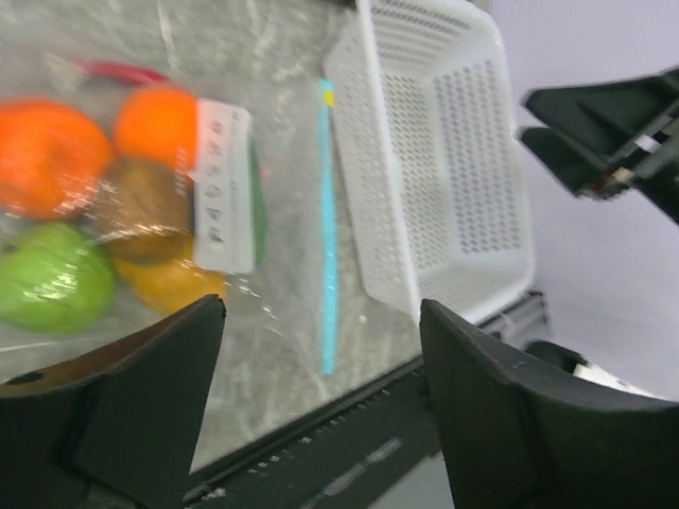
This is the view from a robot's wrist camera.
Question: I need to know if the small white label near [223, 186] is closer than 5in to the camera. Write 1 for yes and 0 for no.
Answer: 0

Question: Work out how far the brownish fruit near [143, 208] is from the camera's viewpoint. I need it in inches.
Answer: Its depth is about 9.8in.

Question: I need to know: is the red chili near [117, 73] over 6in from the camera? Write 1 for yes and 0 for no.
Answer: 1

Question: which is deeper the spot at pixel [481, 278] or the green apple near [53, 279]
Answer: I'd go with the spot at pixel [481, 278].

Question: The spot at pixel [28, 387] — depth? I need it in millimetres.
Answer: Roughly 66mm from the viewpoint.

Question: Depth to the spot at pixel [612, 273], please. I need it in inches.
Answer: Looks like 27.8in.

